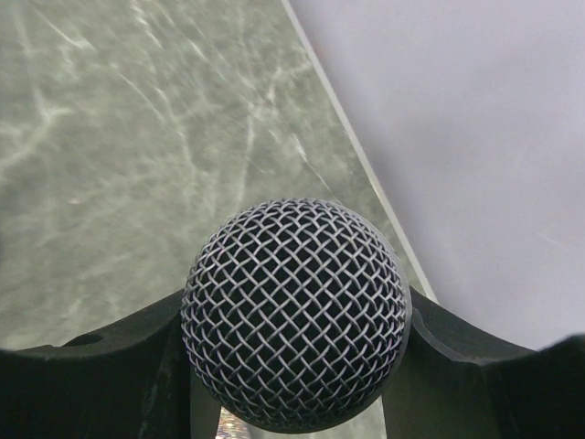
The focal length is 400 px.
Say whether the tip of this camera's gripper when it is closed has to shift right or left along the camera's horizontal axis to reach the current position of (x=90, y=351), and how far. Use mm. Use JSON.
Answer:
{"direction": "left", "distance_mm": 37}

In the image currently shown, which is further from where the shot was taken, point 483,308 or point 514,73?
point 483,308

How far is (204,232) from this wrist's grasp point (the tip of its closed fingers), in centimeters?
23.0

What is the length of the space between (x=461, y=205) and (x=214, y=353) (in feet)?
1.175

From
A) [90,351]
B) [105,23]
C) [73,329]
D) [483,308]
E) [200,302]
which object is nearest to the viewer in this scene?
[90,351]

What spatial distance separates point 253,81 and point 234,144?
72 mm

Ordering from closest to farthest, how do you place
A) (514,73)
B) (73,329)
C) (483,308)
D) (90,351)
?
(90,351) < (514,73) < (73,329) < (483,308)

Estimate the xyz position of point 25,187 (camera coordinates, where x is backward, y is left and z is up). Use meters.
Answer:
(-0.325, 0.210, 0.026)

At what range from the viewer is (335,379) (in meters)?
0.079

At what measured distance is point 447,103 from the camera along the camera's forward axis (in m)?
0.349

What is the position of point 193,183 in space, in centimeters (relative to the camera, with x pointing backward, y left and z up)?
(-36.8, 9.0, 3.3)

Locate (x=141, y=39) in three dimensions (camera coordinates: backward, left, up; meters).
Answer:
(-0.376, 0.140, 0.167)

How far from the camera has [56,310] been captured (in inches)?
12.49

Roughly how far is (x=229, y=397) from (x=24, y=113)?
346 millimetres

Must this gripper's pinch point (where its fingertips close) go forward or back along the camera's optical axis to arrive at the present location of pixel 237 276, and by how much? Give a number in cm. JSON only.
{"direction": "back", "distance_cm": 6.6}

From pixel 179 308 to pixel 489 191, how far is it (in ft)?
1.082

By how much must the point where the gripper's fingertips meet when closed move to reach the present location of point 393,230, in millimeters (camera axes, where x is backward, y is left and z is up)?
(-282, -107, 6)

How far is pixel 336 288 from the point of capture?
0.080 meters

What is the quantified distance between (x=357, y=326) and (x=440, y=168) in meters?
0.346

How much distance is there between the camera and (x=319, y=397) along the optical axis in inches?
3.12

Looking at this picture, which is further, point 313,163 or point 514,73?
point 313,163

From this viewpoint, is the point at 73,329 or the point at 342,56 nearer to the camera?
the point at 73,329

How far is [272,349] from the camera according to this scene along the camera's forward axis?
0.078 m

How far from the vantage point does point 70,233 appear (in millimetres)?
330

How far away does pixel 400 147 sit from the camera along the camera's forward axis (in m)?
0.427

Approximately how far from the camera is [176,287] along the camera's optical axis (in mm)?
348

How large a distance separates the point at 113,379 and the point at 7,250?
0.314 metres
